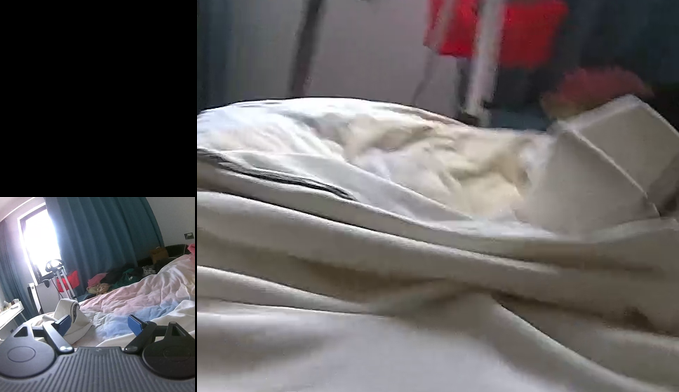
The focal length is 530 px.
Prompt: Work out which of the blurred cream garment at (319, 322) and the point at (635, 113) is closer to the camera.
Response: blurred cream garment at (319, 322)

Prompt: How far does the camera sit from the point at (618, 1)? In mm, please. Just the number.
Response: 1580

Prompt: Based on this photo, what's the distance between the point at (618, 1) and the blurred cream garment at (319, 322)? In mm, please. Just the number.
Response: 1616

